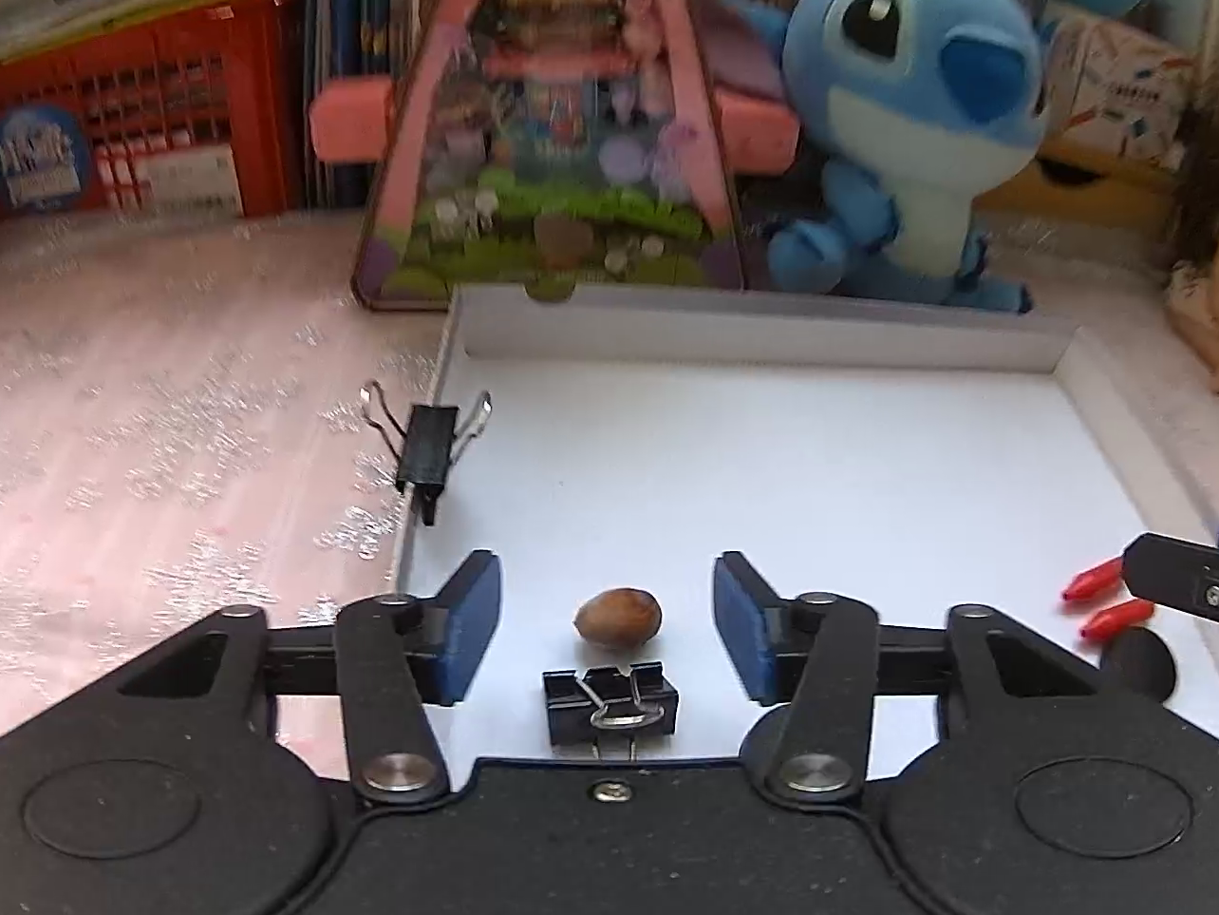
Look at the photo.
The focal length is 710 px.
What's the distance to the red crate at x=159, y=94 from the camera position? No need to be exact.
approx. 31 centimetres

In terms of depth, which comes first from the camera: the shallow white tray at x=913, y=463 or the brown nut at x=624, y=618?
the brown nut

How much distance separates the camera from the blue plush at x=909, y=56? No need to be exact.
approx. 27 centimetres

